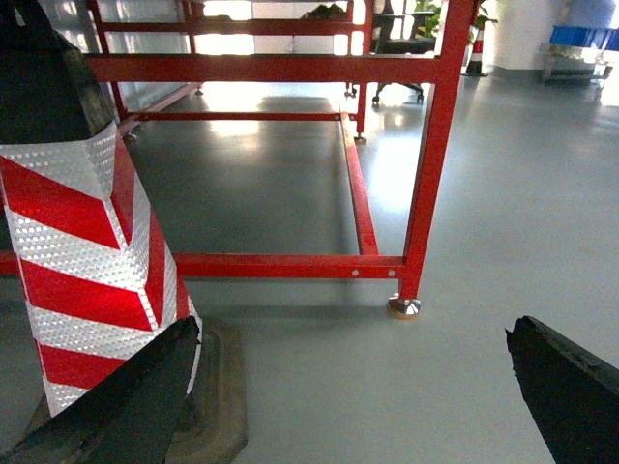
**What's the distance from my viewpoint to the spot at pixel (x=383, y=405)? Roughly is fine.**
Approx. 72 cm

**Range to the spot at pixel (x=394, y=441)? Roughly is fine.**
Approx. 66 cm

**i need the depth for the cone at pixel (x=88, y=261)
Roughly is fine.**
Approx. 48 cm

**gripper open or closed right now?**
Open.

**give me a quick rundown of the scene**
Indoor space with a smooth grey floor and a large red metal frame across the middle. A red and white striped post with a black top stands on the left, and the dark gripper tips show at the bottom. Further back there's a wheeled chair, some green leaves and bright light reflecting off the floor.

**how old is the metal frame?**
Can't tell from a photo.

